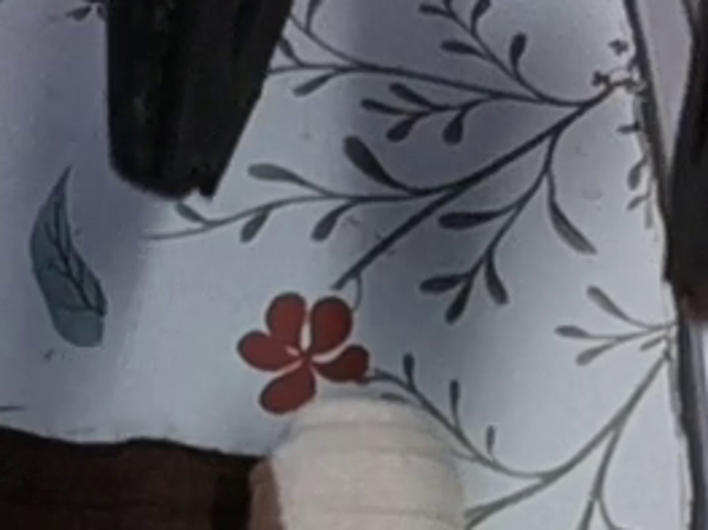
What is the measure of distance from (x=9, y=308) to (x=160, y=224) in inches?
1.02

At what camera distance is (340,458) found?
98 mm

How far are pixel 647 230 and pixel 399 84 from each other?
0.049 m

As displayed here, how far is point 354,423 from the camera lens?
0.101 m

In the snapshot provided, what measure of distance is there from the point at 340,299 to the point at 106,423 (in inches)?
1.50

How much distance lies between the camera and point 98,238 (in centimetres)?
13.6

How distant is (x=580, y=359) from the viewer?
5.24 inches

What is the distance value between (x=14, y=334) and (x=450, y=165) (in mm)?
73

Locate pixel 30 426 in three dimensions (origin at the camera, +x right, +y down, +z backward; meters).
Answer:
(-0.045, 0.021, -0.120)

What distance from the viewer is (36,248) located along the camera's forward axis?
13.4 cm

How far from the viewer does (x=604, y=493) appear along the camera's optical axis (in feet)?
0.402

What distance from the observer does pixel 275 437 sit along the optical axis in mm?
122

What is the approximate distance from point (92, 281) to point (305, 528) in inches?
2.27

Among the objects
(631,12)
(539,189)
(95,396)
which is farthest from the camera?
(631,12)

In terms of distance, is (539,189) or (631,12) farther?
(631,12)

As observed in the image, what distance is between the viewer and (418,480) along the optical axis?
3.87 inches

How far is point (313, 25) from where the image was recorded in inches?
6.43

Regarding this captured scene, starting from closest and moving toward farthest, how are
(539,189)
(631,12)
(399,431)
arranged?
(399,431) < (539,189) < (631,12)

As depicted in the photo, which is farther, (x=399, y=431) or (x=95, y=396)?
(x=95, y=396)

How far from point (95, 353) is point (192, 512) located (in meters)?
0.031

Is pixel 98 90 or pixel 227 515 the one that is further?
pixel 98 90

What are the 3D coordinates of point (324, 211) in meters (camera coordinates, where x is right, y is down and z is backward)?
(-0.005, -0.008, -0.142)

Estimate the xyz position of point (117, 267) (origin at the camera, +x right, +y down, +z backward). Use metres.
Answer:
(-0.035, 0.000, -0.134)
